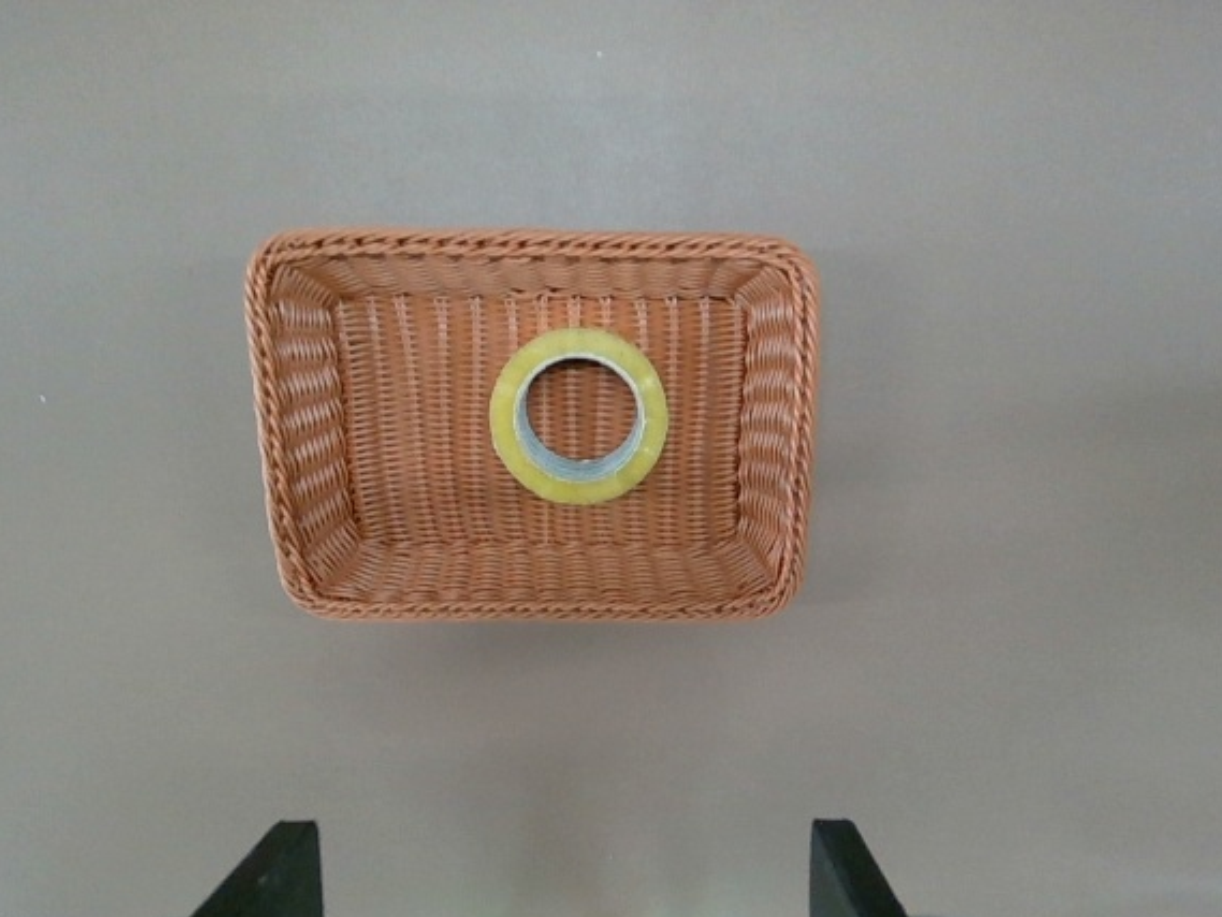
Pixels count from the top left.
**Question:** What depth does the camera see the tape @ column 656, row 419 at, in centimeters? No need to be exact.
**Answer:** It's about 53 centimeters away.

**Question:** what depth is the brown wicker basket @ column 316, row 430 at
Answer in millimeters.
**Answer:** Close to 547 millimeters.

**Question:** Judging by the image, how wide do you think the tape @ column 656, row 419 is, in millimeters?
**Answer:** Looks like 113 millimeters.

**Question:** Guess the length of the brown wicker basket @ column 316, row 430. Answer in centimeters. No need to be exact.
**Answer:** around 35 centimeters

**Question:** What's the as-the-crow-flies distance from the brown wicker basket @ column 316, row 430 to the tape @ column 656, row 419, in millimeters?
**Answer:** That's roughly 223 millimeters.

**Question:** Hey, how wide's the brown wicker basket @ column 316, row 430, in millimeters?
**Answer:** I'd put it at 240 millimeters.

